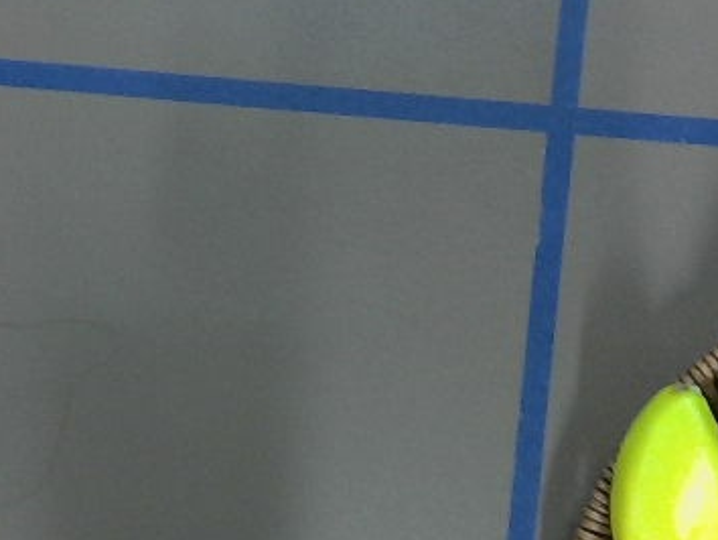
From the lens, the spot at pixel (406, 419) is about 34.2 cm away.
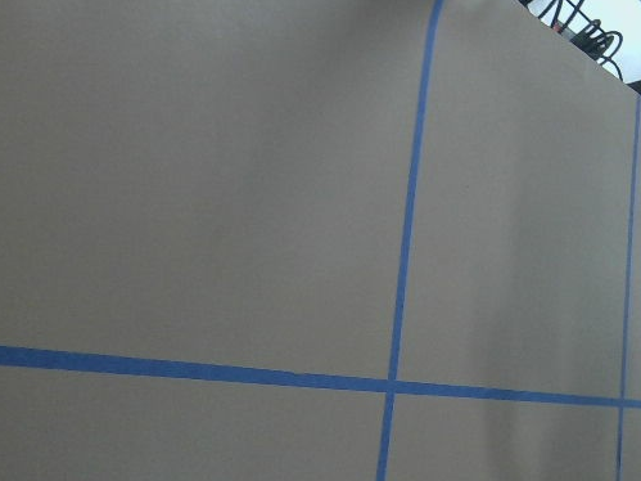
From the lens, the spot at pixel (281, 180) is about 42.5 cm away.
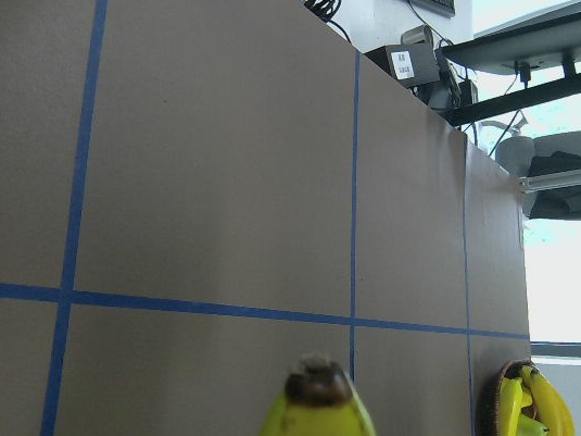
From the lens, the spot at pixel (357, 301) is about 68.0 cm away.
